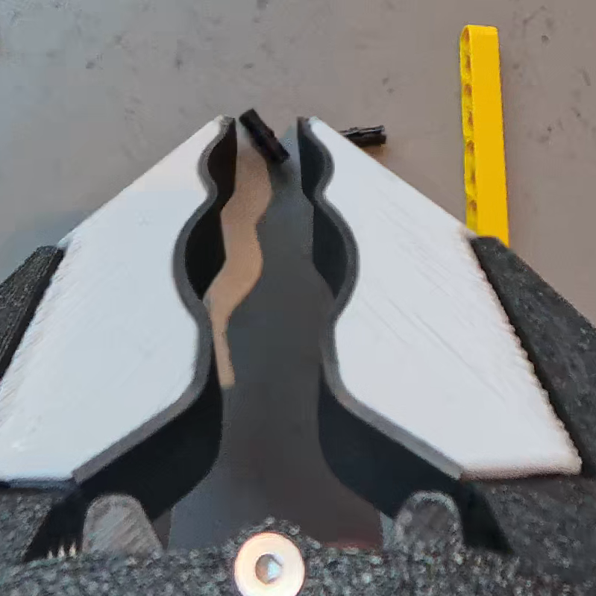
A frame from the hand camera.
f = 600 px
Q1. Estimate depth: pixel [143, 12]. Use a full sentence.
A1. The distance from the camera to pixel [143, 12] comes out to 5.9 inches.

Q2. Which one is farther, camera-wise: pixel [121, 248] or pixel [245, 303]? Use a full sentence.
A2. Between pixel [245, 303] and pixel [121, 248], the one that lies farther from the camera is pixel [245, 303].

Q3. distance from camera to pixel [105, 459]? Use a full sentence.
A3. Pixel [105, 459] sits 2.7 inches from the camera.

Q4. What depth would a depth sensor at the camera report for pixel [538, 350]? Use a full sentence.
A4. The camera sees pixel [538, 350] at a depth of 3.2 inches.

Q5. distance camera pixel [191, 328]
Use a full sentence.
A5. In this image, the depth of pixel [191, 328] is roughly 3.2 inches.

Q6. Find the distance between pixel [245, 303] and pixel [105, 459]. Use a full sentence.
A6. Pixel [245, 303] and pixel [105, 459] sit about 3.4 inches from each other.

